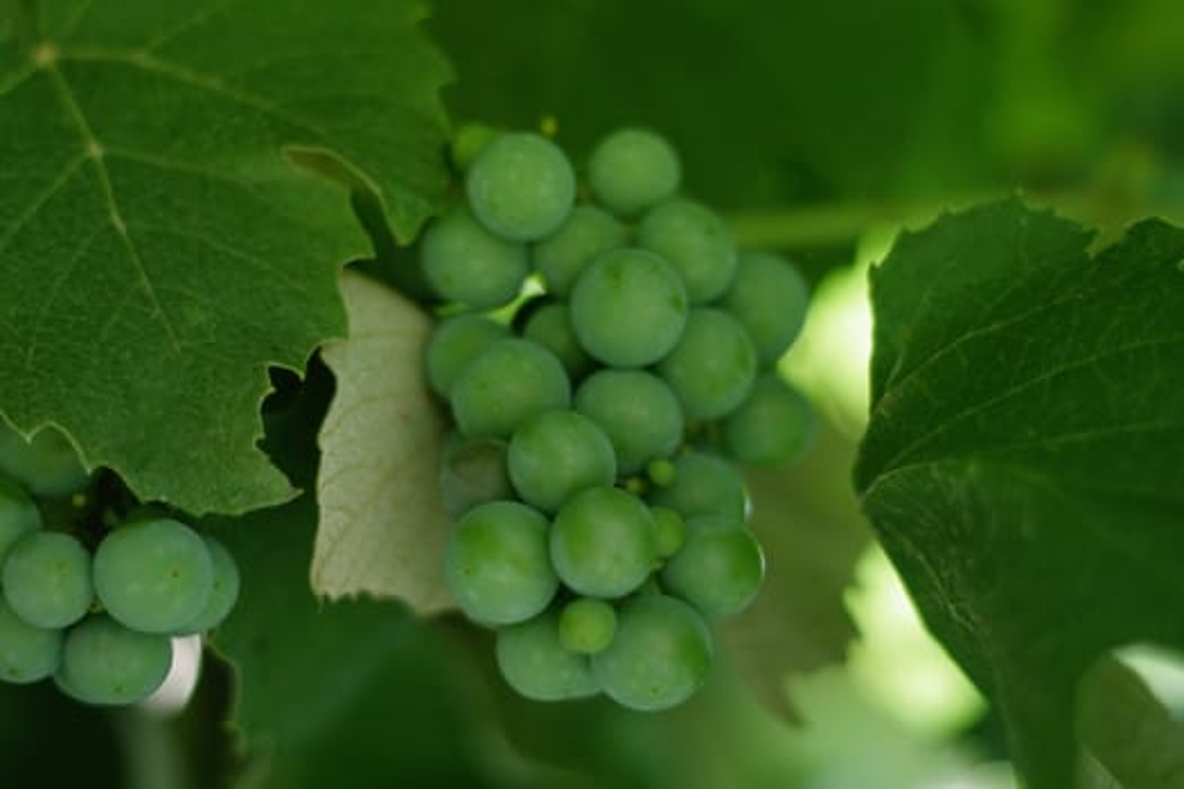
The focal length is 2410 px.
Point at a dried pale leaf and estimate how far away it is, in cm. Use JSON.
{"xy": [380, 458], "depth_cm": 30.7}
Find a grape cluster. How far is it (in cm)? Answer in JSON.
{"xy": [605, 413], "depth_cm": 29.9}
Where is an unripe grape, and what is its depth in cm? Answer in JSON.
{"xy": [655, 654], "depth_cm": 28.1}
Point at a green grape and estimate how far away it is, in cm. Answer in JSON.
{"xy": [499, 564], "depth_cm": 28.0}
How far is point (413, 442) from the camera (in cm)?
31.5
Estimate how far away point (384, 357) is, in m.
0.310
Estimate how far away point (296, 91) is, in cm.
31.2
